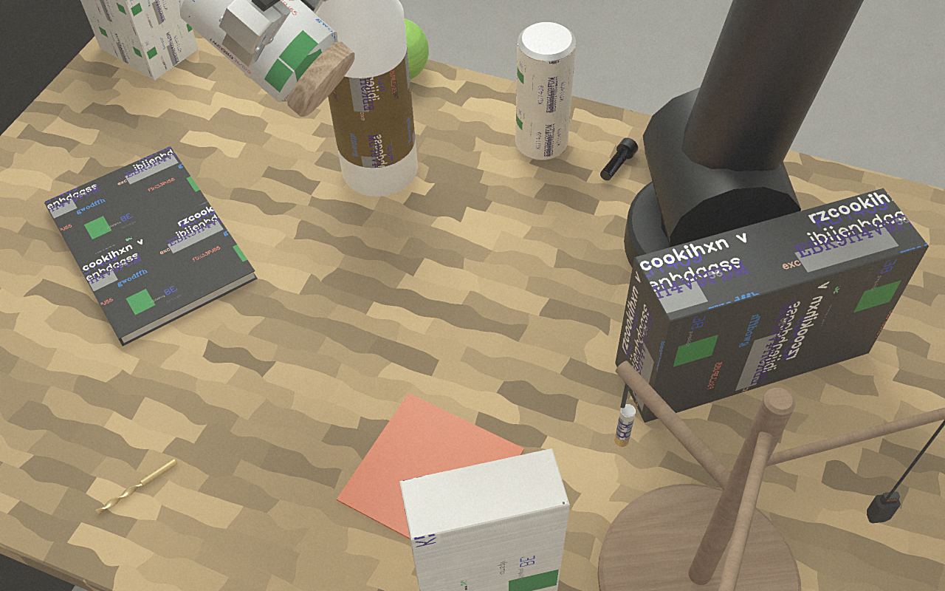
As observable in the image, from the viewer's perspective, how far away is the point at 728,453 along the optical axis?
78.8 centimetres

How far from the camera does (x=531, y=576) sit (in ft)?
2.138

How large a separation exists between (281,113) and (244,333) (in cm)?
27.9

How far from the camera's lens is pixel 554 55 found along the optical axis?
876 mm

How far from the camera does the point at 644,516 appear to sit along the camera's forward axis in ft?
2.435

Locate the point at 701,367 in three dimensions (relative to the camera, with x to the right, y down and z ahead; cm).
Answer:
(17.7, 5.6, 75.9)

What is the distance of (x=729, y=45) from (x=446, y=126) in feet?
1.216

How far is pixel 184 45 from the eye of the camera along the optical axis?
1074 mm

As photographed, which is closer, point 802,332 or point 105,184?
point 802,332

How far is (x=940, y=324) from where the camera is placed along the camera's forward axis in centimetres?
85.7

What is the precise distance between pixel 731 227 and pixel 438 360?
0.880ft

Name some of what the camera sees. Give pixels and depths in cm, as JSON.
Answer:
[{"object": "jar", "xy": [288, 58], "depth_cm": 64.8}, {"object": "book", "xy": [149, 244], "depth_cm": 91.2}]

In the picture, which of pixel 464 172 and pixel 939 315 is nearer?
pixel 939 315

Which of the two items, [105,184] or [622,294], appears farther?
[105,184]

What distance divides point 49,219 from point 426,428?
43.9 cm

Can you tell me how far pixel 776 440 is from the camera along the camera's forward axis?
21.02 inches

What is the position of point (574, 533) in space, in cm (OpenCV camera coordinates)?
(7.8, 18.1, 75.0)

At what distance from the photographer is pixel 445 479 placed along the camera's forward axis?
1.906 ft
